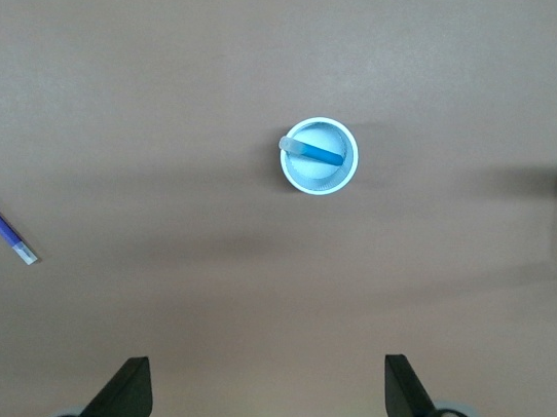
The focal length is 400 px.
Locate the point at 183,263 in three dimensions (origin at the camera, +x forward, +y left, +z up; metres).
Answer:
(0.607, 0.144, -0.084)

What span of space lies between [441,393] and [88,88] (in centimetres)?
71.0

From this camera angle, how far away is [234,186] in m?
0.575

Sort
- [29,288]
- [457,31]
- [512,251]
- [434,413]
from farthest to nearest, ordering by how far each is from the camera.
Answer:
1. [29,288]
2. [512,251]
3. [457,31]
4. [434,413]

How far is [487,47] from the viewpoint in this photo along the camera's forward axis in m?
0.509

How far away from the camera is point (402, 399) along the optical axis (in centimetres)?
12.1

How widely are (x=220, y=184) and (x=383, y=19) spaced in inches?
12.21

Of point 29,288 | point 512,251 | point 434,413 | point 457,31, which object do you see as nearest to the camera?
point 434,413

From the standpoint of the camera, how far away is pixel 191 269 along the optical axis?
0.609 meters

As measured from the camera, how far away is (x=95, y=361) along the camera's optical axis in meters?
0.658

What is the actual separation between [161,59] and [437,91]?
1.218 ft

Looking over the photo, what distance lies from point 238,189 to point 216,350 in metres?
0.268

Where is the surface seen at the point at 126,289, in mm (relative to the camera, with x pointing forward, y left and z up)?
(624, 235, -126)

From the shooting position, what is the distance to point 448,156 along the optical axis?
21.44 inches

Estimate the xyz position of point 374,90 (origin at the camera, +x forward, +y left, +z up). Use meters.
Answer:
(0.532, -0.129, 0.158)

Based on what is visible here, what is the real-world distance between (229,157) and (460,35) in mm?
346

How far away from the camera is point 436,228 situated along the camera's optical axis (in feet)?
1.868

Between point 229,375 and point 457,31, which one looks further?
point 229,375

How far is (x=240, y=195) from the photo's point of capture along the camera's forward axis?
0.577 m

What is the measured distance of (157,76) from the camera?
54.6 cm

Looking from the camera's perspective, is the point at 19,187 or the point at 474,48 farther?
the point at 19,187

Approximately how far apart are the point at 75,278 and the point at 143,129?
260mm

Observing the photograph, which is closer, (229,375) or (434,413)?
(434,413)
